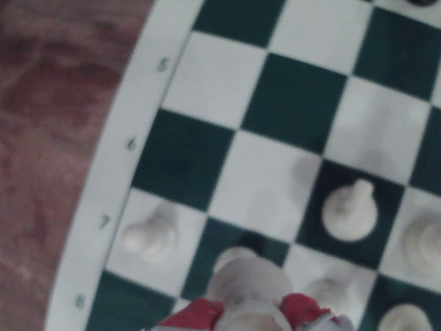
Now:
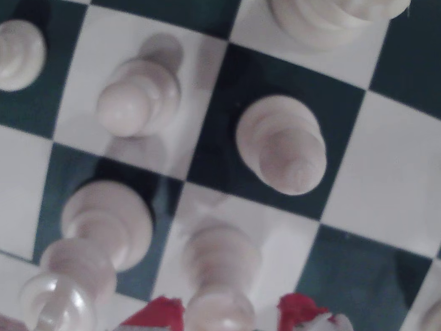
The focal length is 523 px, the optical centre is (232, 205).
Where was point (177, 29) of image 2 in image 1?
[347, 263]
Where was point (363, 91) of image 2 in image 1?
out of view
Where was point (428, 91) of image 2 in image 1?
out of view
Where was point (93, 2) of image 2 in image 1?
[293, 241]
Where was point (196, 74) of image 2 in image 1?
[357, 291]
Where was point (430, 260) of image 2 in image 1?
out of view
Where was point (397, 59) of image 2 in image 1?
out of view
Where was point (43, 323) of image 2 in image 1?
out of view
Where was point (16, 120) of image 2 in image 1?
hidden
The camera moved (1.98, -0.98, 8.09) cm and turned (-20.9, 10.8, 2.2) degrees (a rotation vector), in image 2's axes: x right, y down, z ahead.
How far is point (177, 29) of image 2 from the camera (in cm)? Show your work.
Same point in image 1: (347, 263)
Lens distortion: too large to triangulate
Depth by eye ~ 11.9 cm
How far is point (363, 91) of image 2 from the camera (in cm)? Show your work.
Same point in image 1: out of view, so can't triangulate
Depth by eye ~ 12.4 cm
